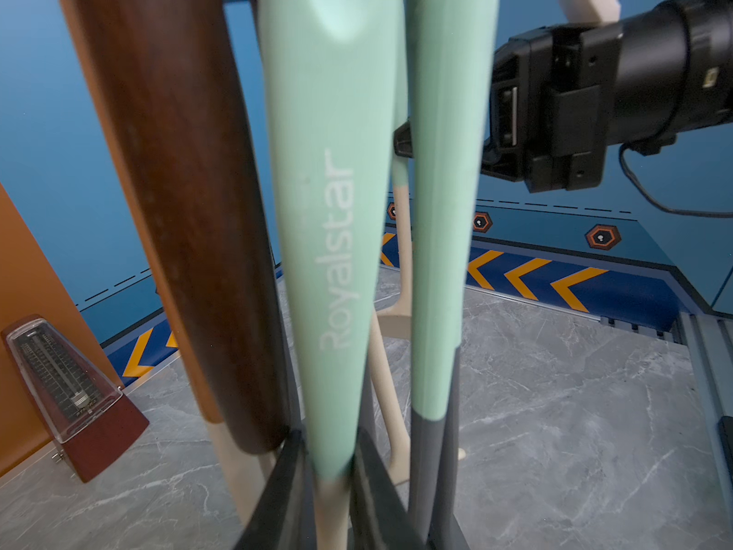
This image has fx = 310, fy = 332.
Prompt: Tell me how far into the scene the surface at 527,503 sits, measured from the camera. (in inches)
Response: It's 13.6 inches away.

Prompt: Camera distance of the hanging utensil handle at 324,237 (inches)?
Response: Around 2.0 inches.

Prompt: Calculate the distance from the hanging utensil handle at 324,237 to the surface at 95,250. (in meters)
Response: They're about 0.567 meters apart.

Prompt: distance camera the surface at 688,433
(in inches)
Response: It's about 16.0 inches away.

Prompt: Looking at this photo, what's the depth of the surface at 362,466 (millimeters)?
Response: That's 74 millimeters.

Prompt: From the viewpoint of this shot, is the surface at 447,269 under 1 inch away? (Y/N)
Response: N.

